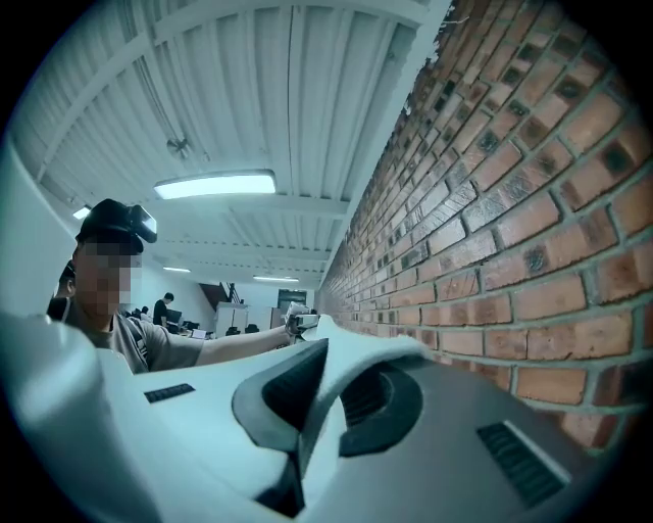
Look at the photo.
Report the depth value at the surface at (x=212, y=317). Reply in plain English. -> I'd say 5.25 m.
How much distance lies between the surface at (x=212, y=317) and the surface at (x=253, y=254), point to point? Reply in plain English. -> Roughly 4.52 m in a straight line.
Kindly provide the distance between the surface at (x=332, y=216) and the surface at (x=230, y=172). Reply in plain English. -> roughly 1.12 m
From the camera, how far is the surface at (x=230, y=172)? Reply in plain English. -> Estimated at 0.89 m.
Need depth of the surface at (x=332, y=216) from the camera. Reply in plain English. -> Roughly 1.73 m.
